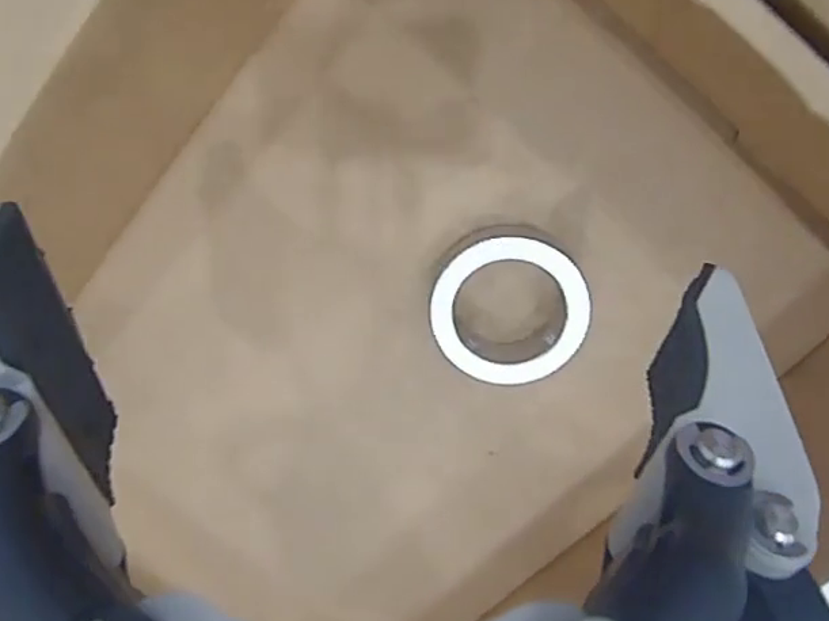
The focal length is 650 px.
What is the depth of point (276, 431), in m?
0.242
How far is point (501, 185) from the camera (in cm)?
20.6
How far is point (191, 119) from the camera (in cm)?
20.9
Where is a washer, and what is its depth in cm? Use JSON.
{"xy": [491, 248], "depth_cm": 19.9}
